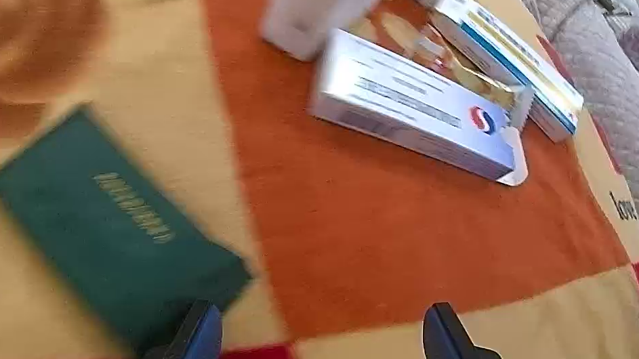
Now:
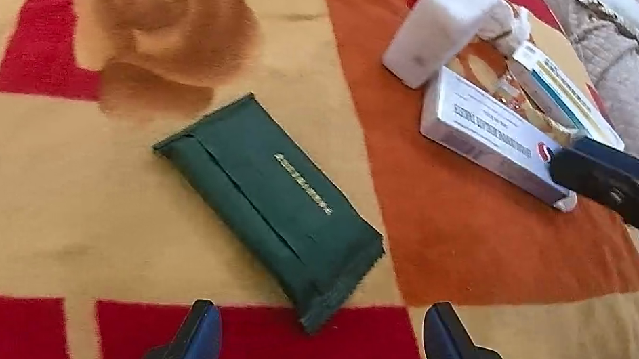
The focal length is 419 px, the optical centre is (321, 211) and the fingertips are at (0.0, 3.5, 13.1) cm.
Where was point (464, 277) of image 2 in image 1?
[374, 291]
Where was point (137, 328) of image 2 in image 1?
out of view
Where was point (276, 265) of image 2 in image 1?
[109, 312]
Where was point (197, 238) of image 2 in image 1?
[27, 288]
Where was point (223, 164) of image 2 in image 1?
[47, 195]
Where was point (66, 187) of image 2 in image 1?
out of view
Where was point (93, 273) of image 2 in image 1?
out of view
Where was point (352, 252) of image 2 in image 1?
[201, 286]
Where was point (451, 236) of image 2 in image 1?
[354, 241]
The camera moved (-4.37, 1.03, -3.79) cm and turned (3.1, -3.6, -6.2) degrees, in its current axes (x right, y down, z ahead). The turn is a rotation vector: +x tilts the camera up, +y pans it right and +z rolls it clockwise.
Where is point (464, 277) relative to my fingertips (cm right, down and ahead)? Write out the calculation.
Match in image 1: (374, 291)
Lens distortion: too large to triangulate
Estimated depth ≈ 19.5 cm
Right of the camera ≈ 7.0 cm
Down from the camera ≈ 3.2 cm
From the fingertips = (right, down, depth) - fingertips = (7.0, 3.2, 19.5) - (0.0, 3.5, 13.1) = (7.0, -0.3, 6.4) cm
Between the fingers? no
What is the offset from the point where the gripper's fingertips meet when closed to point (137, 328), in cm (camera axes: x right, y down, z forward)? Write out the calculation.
Match in image 1: out of view, so can't triangulate
Estimated depth ≈ 12.8 cm
Right of the camera ≈ -6.2 cm
Down from the camera ≈ 4.0 cm
From the fingertips = (right, down, depth) - fingertips = (-6.2, 4.0, 12.8) - (0.0, 3.5, 13.1) = (-6.2, 0.5, -0.3) cm
Between the fingers? no
